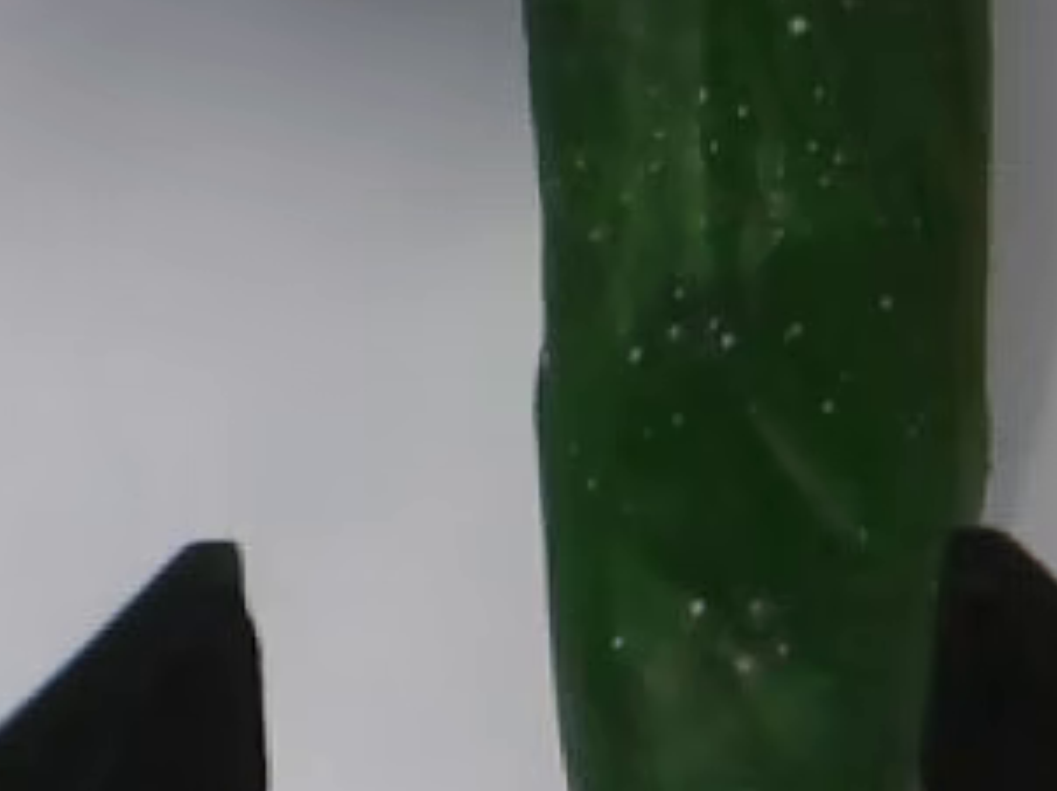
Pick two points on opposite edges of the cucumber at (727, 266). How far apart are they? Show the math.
True span ≈ 4.0 cm
Endpoints: (544, 283), (986, 243)
Apparent span = √((986 − 544)² + (283 − 243)²) = 444 px
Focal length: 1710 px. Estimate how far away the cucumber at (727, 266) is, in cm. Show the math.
Distance from the camera = focal length × true span ÷ apparent span = 1710 × 4.0 ÷ 444 = 15.4 cm
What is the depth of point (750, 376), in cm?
14.5
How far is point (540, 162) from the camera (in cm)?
16.1
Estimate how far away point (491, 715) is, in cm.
19.5
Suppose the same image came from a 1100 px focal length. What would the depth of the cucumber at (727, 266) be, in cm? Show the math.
Distance from the camera = focal length × true span ÷ apparent span = 1100 × 4.0 ÷ 444 = 9.9 cm
